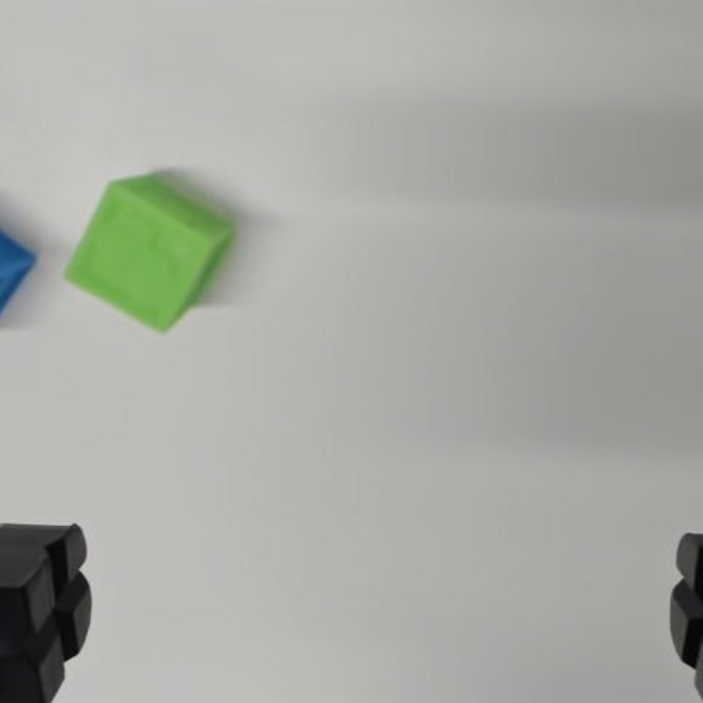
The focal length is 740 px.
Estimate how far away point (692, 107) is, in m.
0.39
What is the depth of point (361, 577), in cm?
46.8
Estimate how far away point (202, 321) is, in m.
0.42
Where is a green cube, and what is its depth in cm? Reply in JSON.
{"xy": [148, 255], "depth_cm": 36.0}
